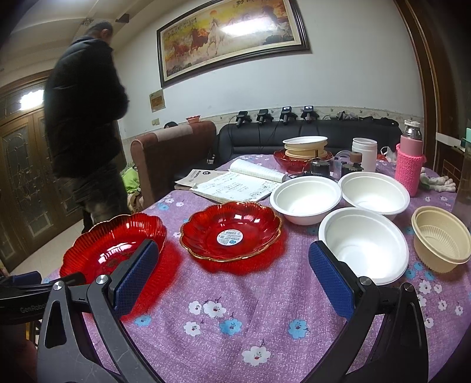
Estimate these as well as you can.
Input: The red dish @ (x=99, y=250) lands on which side, left or right, if the image is flipped side-to-side? Format: JSON
Output: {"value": "right"}
Input: Suppose the right side of the image were blacked out. Would the part of the red dish @ (x=99, y=250) be hidden? Format: JSON
Output: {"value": "no"}
